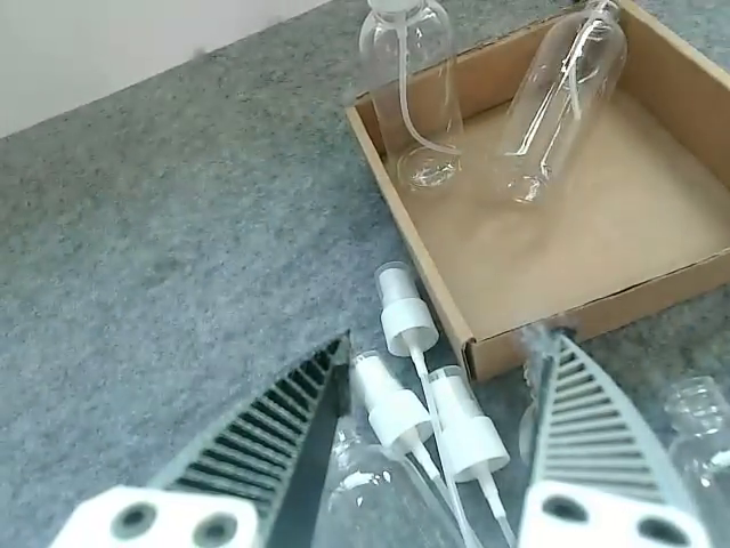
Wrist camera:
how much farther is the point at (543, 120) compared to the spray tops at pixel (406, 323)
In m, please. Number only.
0.043
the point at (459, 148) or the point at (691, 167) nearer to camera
point at (691, 167)
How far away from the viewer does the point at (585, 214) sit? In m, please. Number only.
0.249
